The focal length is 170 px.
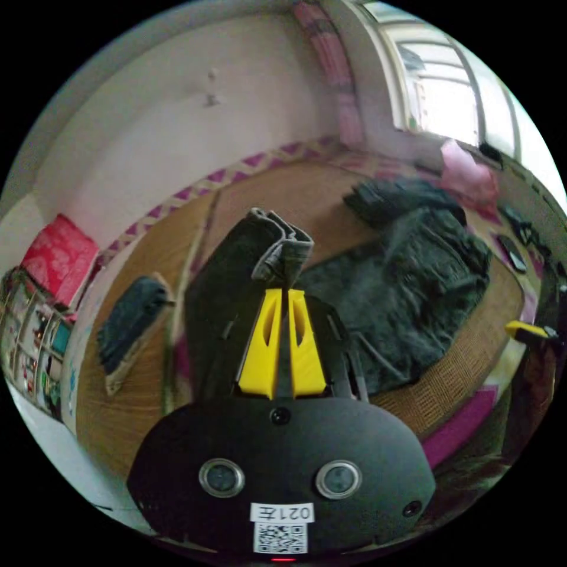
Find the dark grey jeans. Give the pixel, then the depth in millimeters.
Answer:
(401, 295), 339 millimeters

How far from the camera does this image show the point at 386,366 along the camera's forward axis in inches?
10.40

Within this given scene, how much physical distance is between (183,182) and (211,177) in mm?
326

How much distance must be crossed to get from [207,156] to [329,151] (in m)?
1.419

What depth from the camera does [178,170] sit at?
4.315 ft

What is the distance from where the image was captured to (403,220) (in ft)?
1.389

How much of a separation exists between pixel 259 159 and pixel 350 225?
1622 millimetres

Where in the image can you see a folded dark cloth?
[130,319]

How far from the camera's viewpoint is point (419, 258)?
36.6cm

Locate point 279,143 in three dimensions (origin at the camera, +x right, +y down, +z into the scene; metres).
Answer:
(-0.087, -1.599, 1.434)

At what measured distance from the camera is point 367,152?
51.83 inches

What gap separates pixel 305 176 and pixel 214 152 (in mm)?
1129

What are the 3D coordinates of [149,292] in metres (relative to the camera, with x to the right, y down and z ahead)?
(-0.490, 0.016, 0.472)

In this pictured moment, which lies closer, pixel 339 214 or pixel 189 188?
pixel 339 214

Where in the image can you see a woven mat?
(473, 360)

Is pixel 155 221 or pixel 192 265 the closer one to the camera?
pixel 192 265

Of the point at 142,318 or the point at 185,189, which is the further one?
the point at 185,189

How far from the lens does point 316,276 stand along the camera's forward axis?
1.398 ft

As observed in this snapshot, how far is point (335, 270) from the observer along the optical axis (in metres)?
0.418

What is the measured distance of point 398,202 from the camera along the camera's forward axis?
1.442 ft
